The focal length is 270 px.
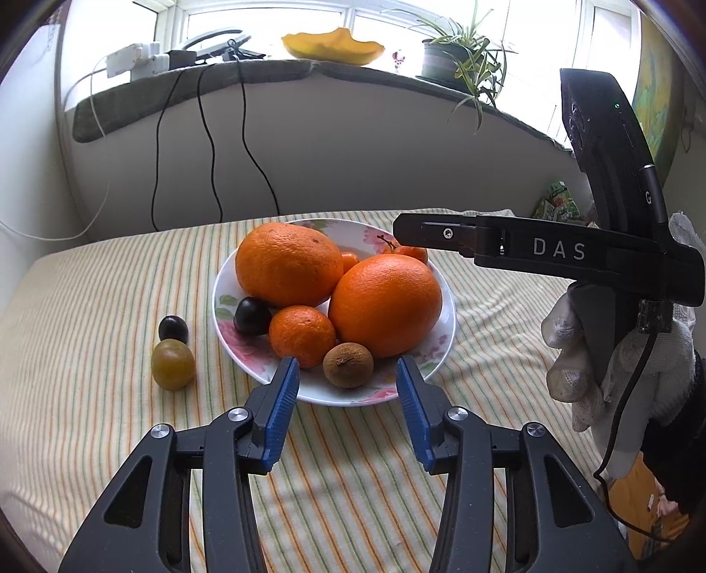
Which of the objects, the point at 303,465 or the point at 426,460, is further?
the point at 303,465

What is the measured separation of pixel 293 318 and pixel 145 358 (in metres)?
0.127

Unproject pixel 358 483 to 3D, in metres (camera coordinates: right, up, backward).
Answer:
(0.006, -0.108, -0.127)

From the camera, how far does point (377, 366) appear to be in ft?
0.549

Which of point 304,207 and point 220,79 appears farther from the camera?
point 304,207

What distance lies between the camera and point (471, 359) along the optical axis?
0.655 feet

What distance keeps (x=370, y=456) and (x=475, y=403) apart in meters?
0.087

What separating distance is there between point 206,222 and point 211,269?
0.249 m

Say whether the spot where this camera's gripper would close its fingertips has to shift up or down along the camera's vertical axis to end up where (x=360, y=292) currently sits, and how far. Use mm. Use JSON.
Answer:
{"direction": "up", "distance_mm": 35}

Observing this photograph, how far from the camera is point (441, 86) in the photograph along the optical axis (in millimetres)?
406

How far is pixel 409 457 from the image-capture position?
0.140m

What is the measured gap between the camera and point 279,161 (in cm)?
40.5

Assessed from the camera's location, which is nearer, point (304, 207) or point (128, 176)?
point (128, 176)

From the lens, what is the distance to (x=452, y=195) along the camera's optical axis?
56.6cm

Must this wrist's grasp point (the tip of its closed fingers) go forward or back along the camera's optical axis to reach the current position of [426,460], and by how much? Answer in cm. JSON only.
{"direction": "back", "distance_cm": 6.6}

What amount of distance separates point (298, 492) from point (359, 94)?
19.63 inches

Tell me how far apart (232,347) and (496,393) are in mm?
191

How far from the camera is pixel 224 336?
0.150 m

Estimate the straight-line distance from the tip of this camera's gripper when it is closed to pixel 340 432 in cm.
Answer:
5.3

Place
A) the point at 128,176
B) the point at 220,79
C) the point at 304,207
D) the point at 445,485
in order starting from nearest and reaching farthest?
the point at 445,485
the point at 220,79
the point at 128,176
the point at 304,207

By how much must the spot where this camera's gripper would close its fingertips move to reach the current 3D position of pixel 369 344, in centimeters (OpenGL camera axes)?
(1.3, 0.5, -2.4)

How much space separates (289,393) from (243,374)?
9.0 cm

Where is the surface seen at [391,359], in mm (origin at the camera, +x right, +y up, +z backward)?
(28, -43, -173)

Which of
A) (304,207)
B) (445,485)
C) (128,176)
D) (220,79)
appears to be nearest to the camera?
(445,485)

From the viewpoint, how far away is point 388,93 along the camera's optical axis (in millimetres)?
367

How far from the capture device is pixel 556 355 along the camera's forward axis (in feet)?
0.692

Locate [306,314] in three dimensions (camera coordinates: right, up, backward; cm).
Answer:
(-2.3, -1.2, -14.9)
